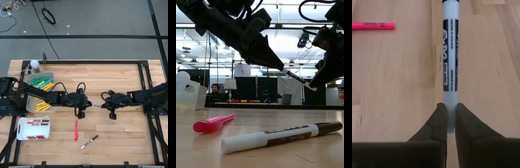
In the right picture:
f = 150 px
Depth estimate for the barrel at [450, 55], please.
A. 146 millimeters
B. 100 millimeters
B. 100 millimeters
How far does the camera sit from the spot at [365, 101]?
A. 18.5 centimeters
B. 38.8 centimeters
A. 18.5 centimeters
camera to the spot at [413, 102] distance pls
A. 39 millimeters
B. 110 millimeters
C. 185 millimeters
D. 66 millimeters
C. 185 millimeters
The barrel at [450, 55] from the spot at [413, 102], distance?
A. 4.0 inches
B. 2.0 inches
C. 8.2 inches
A. 4.0 inches
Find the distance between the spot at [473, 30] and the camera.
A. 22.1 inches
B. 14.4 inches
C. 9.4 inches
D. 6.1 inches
C. 9.4 inches
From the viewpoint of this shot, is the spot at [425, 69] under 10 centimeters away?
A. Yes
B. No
B. No
